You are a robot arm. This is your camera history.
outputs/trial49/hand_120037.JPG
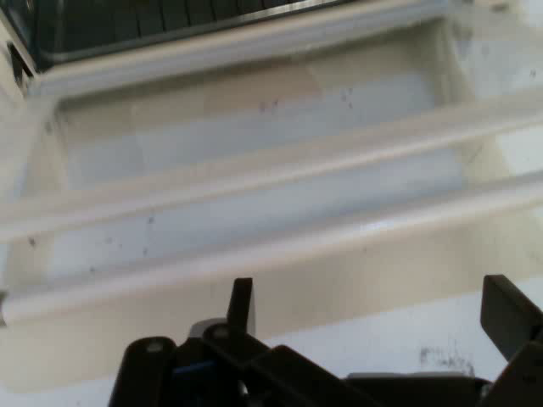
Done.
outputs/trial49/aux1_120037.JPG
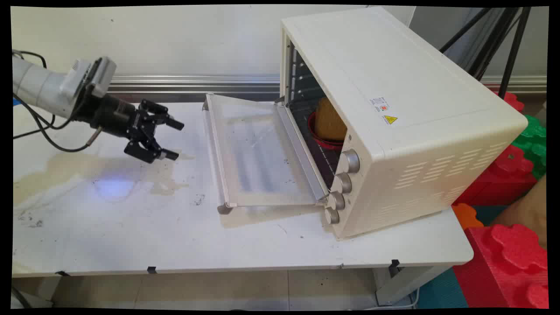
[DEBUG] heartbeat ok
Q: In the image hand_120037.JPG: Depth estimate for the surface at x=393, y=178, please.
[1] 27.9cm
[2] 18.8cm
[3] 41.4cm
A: [3] 41.4cm
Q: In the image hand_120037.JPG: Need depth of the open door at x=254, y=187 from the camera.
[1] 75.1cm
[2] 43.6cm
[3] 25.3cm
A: [3] 25.3cm
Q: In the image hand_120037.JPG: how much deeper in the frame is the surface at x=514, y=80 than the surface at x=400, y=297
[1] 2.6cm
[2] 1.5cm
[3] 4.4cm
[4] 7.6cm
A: [4] 7.6cm
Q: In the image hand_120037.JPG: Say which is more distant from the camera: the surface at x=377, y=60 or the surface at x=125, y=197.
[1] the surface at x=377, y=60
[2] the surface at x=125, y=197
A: [1] the surface at x=377, y=60
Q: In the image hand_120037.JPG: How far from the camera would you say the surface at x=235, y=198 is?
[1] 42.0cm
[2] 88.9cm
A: [1] 42.0cm
